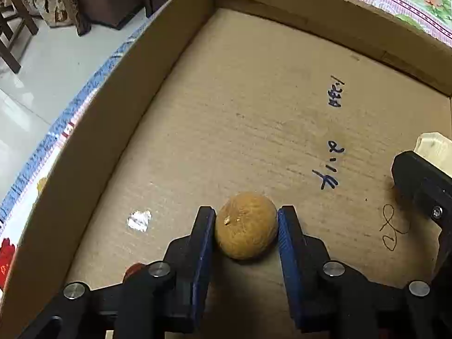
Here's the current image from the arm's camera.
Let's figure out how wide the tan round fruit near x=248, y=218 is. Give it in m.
0.025 metres
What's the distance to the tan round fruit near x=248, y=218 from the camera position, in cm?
10.9 centimetres
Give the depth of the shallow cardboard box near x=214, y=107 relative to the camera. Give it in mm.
157 millimetres
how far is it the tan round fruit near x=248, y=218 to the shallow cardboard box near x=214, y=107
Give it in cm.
7.1 centimetres
